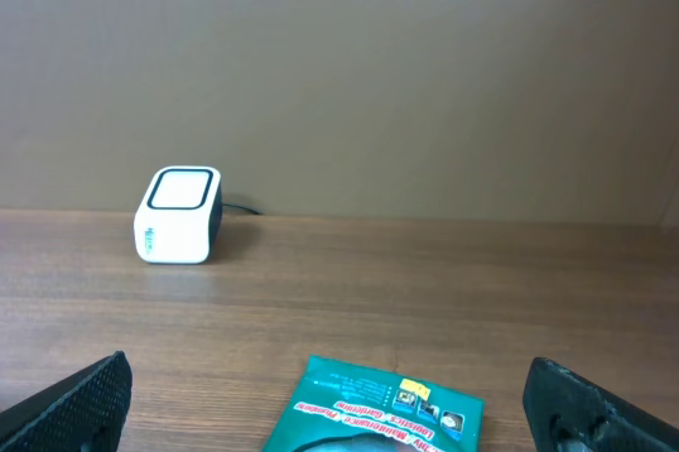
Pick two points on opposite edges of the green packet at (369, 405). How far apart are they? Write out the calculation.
Real span ≈ 14.0 cm
Opposite edges: (288, 405), (482, 405)
Span in pixels = 482 − 288 = 194 px
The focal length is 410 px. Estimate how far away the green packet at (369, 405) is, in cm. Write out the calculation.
Depth = focal length × real span / span in pixels = 410 × 14.0 / 194 = 29.6 cm
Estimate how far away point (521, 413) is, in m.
0.313
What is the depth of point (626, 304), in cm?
44.9
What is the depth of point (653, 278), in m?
0.501
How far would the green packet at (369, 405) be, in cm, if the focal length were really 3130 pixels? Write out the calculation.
Depth = focal length × real span / span in pixels = 3130 × 14.0 / 194 = 225.9 cm
